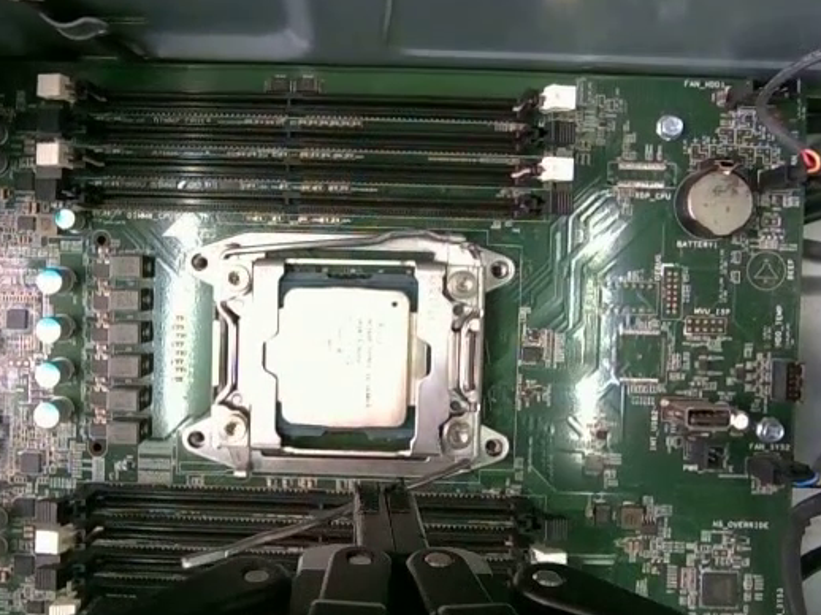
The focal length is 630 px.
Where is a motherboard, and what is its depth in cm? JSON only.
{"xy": [607, 382], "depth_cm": 19.8}
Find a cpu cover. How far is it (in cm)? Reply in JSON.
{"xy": [449, 357], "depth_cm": 19.1}
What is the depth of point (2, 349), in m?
0.200
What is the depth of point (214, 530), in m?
0.197
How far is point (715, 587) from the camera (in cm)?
19.9
